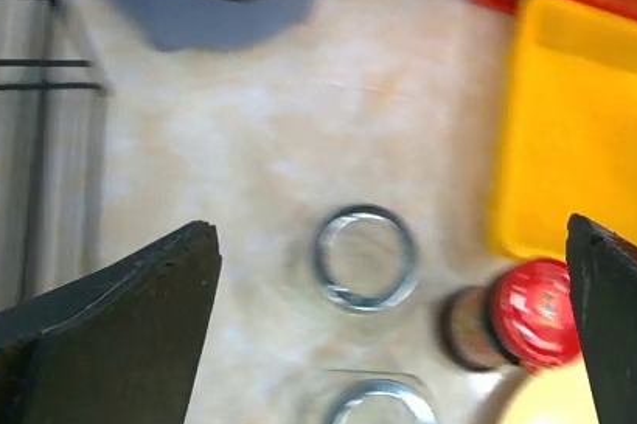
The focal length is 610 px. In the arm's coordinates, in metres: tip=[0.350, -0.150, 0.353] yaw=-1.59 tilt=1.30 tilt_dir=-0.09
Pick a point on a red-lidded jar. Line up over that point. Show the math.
Red-lidded jar: at (518, 319)
Going straight down, the gripper lands at: (295, 363)
Offset right in the image ≈ 0.120 m
Offset up in the image ≈ 0.014 m
Image right, in the arm's axes = (cos(yaw), sin(yaw)) = (cos(-1.59), sin(-1.59)) = (-0.019, -1.000)
Image up, in the arm's axes = (-sin(yaw), cos(yaw)) = (1.000, -0.019)
Move = offset right × image right + offset up × image up = 0.120 × (-0.019, -1.000) + 0.014 × (1.000, -0.019) = (0.012, -0.120) m
New position = tip + move = (0.350, -0.150) + (0.012, -0.120) = (0.362, -0.270) m
Length of the move = √(0.012² + (-0.120)²) = 0.121 m
Lined up before moving (within 0.02 m)? 0.121 ≥ 0.02, so no
